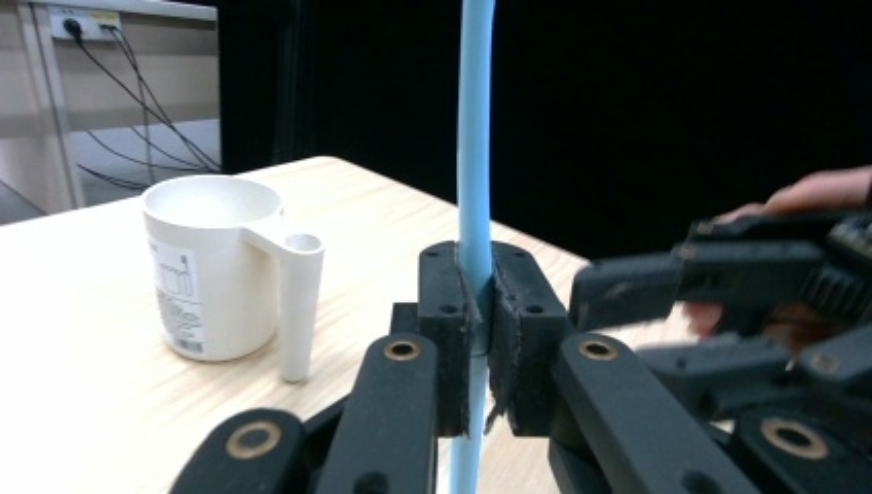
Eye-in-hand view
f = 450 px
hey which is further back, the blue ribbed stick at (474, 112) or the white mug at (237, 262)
the white mug

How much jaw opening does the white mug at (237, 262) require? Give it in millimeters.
91 millimeters

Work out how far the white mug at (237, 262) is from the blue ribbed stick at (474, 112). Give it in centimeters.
19.4 centimeters

